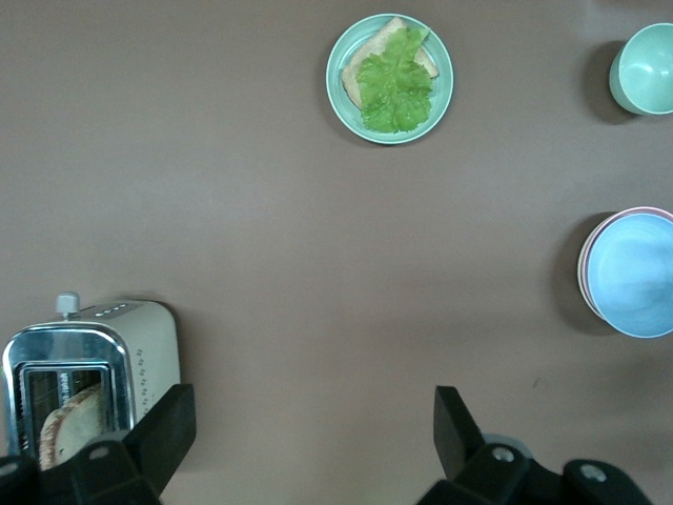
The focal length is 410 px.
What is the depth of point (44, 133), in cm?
63.4
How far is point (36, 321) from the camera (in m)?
0.65
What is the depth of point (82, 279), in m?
0.65
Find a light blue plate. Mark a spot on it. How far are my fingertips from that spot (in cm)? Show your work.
Where the fingertips would meet: at (314, 411), depth ≈ 16.4 cm
Light blue plate: at (629, 267), depth ≈ 68.0 cm
Ahead = object depth − fingertip depth = 68.0 − 16.4 = 51.6 cm
Right of the fingertips ≈ 49.8 cm
Down from the fingertips ≈ -4.4 cm
Straight-line distance = √(ahead² + right² + down²) = √(51.6² + 49.8² + (-4.4)²) = 71.8 cm
